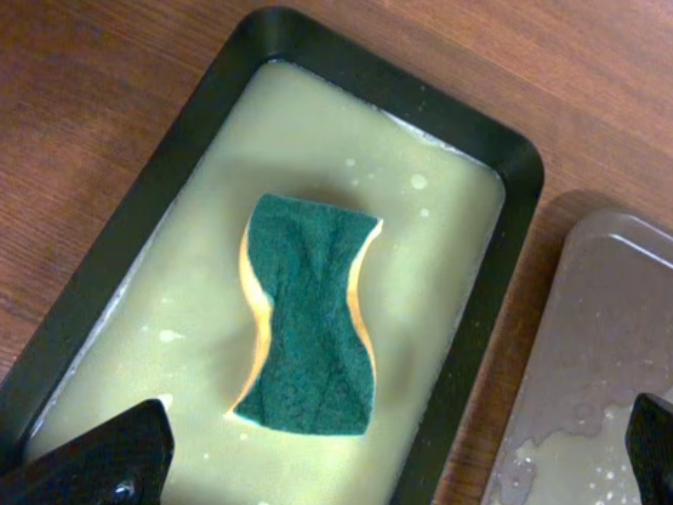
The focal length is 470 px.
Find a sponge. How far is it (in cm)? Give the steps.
Pixel: (307, 238)
Endpoints: (301, 432), (313, 202)
Apparent size = √((313 - 301)² + (432 - 202)²) = 230 px
Physical size ≈ 11.0 cm
Depth = focal length · physical size / apparent size = 470 · 11.0 / 230 = 22.5 cm
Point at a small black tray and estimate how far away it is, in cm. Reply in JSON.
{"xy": [276, 35], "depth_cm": 26.9}
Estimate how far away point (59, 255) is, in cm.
23.3
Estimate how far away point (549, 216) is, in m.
0.316
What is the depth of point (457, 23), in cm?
33.2
